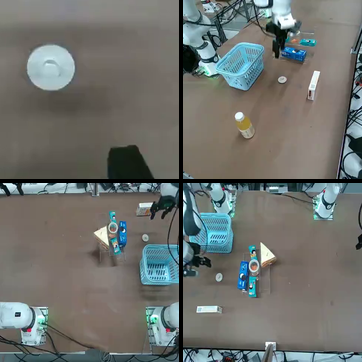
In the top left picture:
> I'm curious how wide the metal lid near <51, 68> is. In m, please. Roughly is fine. Number only.
0.06
> Report the depth value at the metal lid near <51, 68>. In m, please. Roughly is fine. Number only.
0.36
